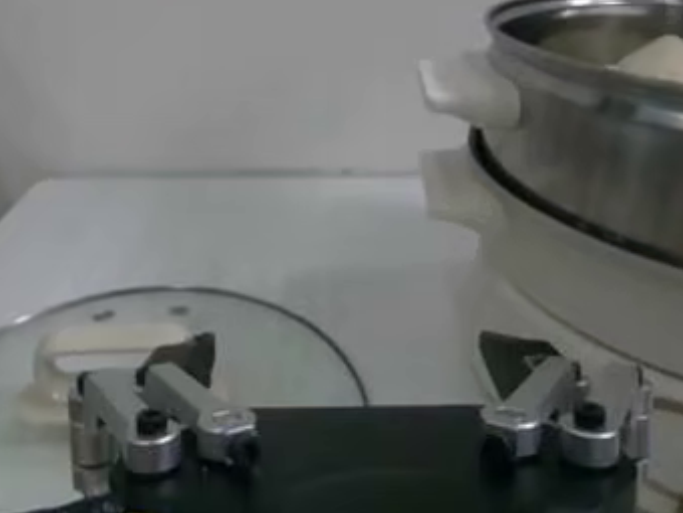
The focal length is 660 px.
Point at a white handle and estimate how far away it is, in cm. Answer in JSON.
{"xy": [467, 91], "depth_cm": 32.8}
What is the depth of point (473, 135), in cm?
39.1
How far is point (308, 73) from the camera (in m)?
0.661
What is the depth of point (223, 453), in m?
0.153
